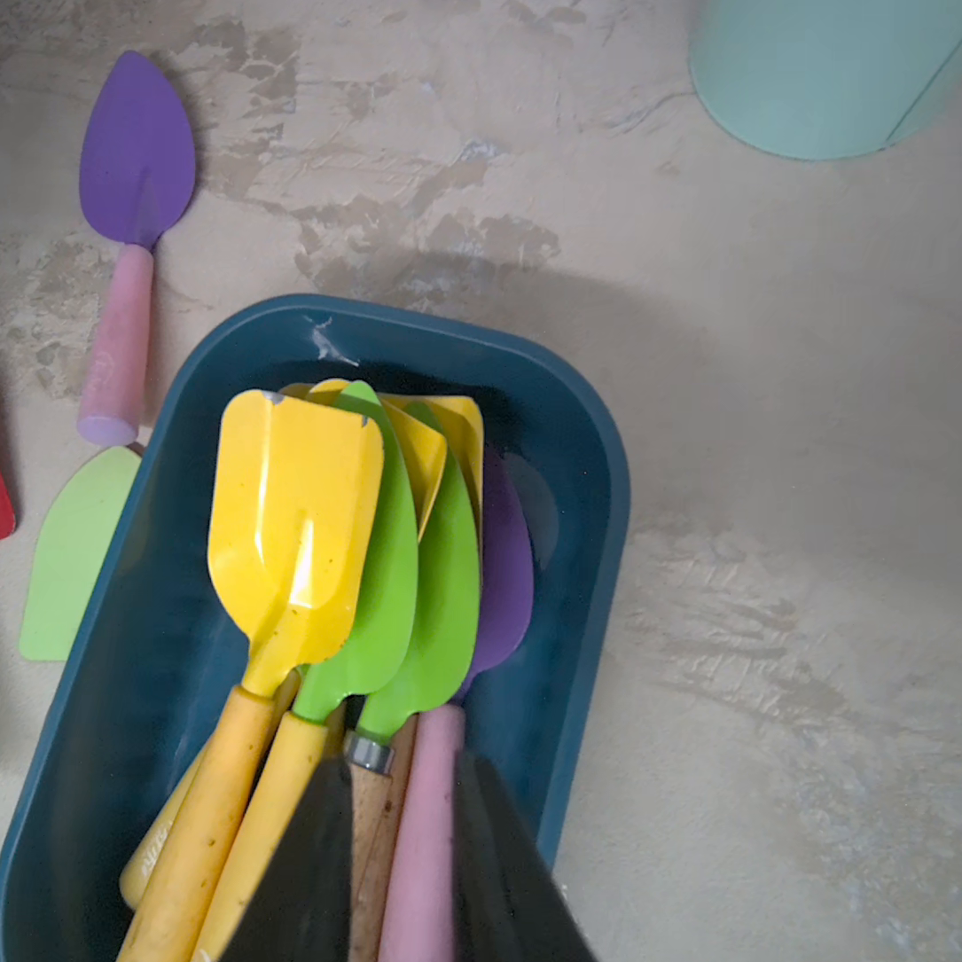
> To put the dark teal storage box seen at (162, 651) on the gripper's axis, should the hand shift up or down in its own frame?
down
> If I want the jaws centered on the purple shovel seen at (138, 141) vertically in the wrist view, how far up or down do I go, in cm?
up by 8.5 cm
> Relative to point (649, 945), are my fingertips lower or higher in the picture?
higher
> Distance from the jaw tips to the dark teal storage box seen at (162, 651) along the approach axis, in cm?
~12.0 cm
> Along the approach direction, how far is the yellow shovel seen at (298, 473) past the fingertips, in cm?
~12.6 cm
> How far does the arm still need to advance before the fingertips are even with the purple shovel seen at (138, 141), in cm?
~31.0 cm
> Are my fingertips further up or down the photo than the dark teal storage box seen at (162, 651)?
down
